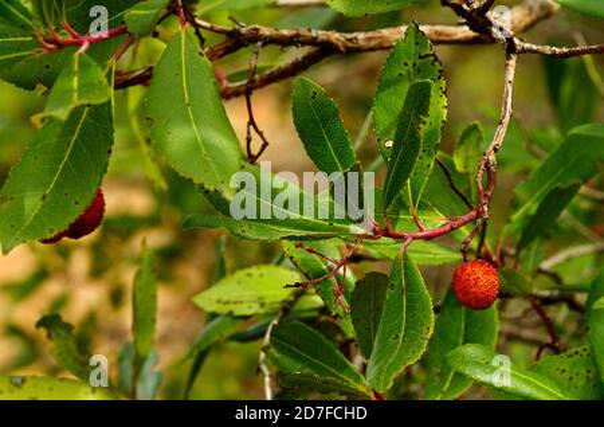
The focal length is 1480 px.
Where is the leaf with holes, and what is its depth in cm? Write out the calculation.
Position in the image: (395, 98)
Endpoints: (411, 26), (416, 203)
Apparent span = √((416 − 411)² + (203 − 26)²) = 177 px
Physical span ≈ 6.2 cm
Depth = focal length × physical span ÷ apparent span = 1480 × 6.2 ÷ 177 = 51.8 cm
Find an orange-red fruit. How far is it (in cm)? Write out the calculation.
Position in the image: (83, 220)
Endpoints: (42, 242), (104, 203)
Apparent span = √((104 − 42)² + (242 − 203)²) = 73 px
Physical span ≈ 2.7 cm
Depth = focal length × physical span ÷ apparent span = 1480 × 2.7 ÷ 73 = 54.7 cm
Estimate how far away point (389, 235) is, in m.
0.512
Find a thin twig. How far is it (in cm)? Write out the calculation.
Position in the image: (267, 341)
Endpoints: (265, 398), (299, 289)
Apparent span = √((299 − 265)² + (398 − 289)²) = 114 px
Physical span ≈ 5.0 cm
Depth = focal length × physical span ÷ apparent span = 1480 × 5.0 ÷ 114 = 64.9 cm
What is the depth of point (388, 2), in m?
0.519
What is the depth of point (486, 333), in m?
0.590
